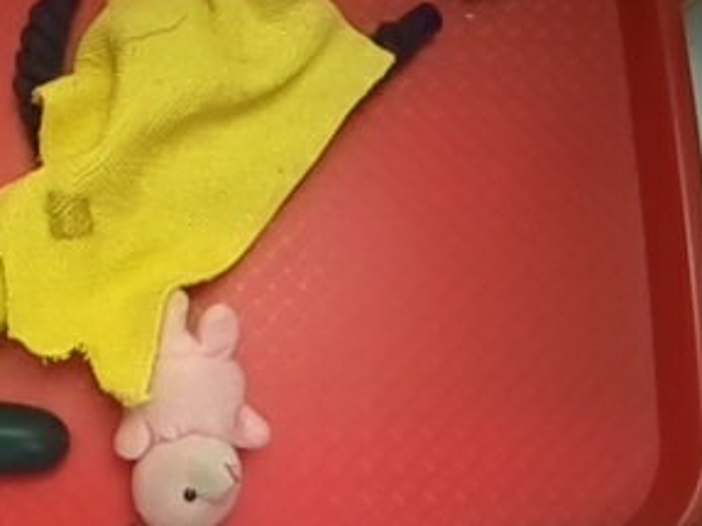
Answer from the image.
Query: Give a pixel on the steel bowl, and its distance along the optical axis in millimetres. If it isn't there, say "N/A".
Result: N/A
Query: Check: pixel x=673, y=307 nearer than 200 millimetres to camera? Reply YES or NO.
Result: NO.
Query: i need the depth for pixel x=84, y=431
Report lengths in millimetres. A rough figure will do. Digits only.
Result: 277
